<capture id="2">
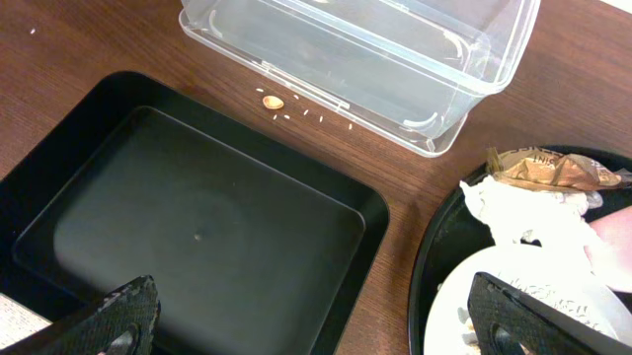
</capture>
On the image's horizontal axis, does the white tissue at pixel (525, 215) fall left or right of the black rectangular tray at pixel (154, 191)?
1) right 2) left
1)
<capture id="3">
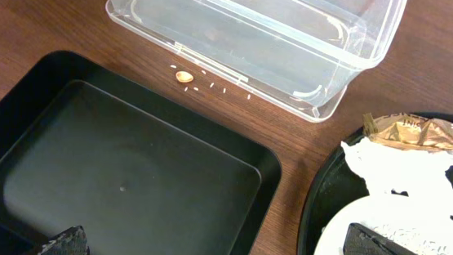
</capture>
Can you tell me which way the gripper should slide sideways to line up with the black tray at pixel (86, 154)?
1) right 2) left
2)
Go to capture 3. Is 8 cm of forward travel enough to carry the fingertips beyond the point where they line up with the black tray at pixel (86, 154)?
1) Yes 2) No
2)
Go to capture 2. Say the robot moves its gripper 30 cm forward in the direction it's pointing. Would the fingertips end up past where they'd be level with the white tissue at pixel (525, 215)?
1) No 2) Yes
2)
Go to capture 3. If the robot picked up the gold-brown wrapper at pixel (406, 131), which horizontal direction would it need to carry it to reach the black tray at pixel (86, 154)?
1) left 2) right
1)
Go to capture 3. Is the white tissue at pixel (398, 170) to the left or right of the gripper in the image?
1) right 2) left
1)
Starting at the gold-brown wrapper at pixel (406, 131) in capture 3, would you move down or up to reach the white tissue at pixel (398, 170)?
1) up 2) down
2)
